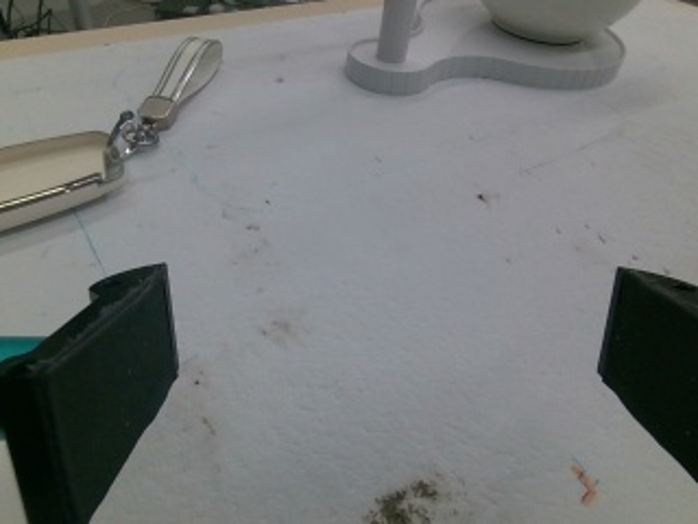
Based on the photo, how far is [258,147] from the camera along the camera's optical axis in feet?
0.815

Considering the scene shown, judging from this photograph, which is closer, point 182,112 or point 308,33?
point 182,112

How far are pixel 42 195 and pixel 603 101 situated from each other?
13.80 inches

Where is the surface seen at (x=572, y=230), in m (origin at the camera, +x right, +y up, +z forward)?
(0.107, 0.015, 0.229)

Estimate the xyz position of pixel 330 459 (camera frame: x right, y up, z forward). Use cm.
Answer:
(-0.5, -5.8, 13.8)

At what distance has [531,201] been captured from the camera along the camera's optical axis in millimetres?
241

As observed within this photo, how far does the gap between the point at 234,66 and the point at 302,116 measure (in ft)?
0.251

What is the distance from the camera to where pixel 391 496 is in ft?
0.437

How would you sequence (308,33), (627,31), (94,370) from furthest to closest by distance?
(627,31)
(308,33)
(94,370)

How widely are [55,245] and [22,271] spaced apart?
0.051ft

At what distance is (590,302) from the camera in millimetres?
196

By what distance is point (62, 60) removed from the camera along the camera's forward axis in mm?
293

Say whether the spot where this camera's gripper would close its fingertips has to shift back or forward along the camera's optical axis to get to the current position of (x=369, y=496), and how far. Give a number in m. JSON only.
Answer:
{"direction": "forward", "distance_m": 0.019}

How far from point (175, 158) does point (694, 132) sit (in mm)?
331

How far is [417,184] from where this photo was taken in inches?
9.46

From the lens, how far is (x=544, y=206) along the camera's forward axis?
0.786 feet

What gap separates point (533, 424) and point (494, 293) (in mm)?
56

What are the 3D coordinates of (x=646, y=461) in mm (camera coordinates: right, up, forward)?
(94, -63, 149)

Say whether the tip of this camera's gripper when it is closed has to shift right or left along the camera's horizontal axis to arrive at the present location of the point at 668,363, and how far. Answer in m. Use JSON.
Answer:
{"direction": "right", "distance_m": 0.044}

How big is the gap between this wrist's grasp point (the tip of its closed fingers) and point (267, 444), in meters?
0.062

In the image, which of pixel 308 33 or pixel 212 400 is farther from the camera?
pixel 308 33

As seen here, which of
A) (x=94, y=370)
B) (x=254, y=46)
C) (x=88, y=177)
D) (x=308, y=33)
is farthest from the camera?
(x=308, y=33)

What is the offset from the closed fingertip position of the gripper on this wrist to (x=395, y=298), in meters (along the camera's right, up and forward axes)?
(0.011, -0.007, 0.072)

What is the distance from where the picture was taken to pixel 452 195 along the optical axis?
0.780ft

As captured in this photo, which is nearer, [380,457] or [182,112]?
[380,457]

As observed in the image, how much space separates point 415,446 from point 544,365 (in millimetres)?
60

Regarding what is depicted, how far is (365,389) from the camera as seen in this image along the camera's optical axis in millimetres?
156
